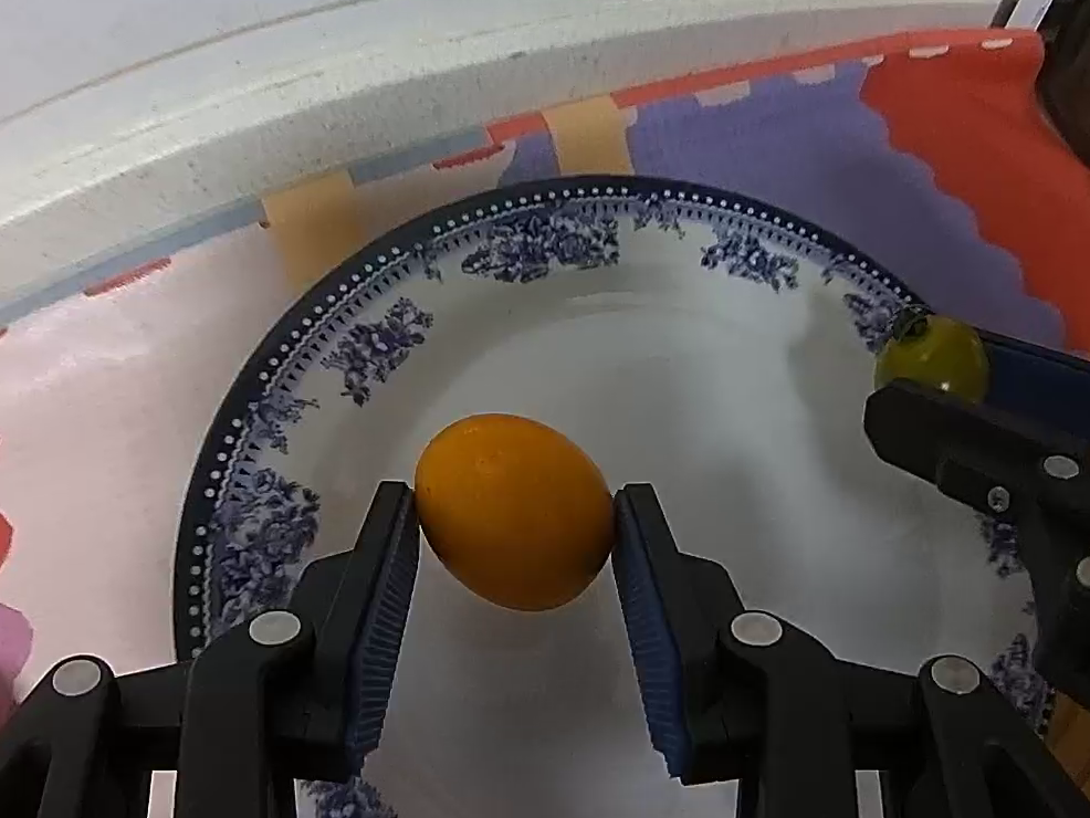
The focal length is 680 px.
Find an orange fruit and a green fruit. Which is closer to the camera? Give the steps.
Orange fruit: pixel (512, 504), depth ≈ 10.3 cm
Green fruit: pixel (930, 349), depth ≈ 12.6 cm
Depths: 10.3 < 12.6
Closer to the camera: orange fruit
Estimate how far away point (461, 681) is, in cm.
12.5
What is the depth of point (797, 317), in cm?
17.9
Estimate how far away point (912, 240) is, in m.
0.213
